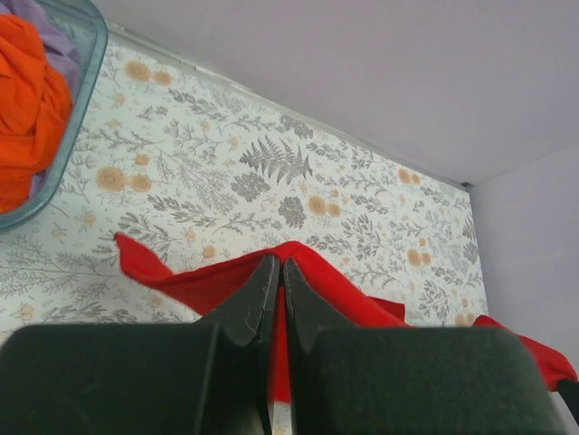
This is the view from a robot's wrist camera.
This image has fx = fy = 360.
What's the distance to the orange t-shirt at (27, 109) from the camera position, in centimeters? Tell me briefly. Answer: The camera sees the orange t-shirt at (27, 109) at a depth of 42.0 cm.
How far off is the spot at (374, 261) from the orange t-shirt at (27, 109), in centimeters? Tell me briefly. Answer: Straight-line distance, the orange t-shirt at (27, 109) to the spot at (374, 261): 60.8 cm.
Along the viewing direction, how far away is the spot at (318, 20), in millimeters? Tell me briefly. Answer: The spot at (318, 20) has a depth from the camera of 570 mm.
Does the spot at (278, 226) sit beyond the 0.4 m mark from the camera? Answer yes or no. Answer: Yes
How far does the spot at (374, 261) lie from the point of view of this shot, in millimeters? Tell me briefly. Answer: The spot at (374, 261) sits 709 mm from the camera.
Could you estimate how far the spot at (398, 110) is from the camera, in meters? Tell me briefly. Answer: The distance between the lens and the spot at (398, 110) is 0.742 m.
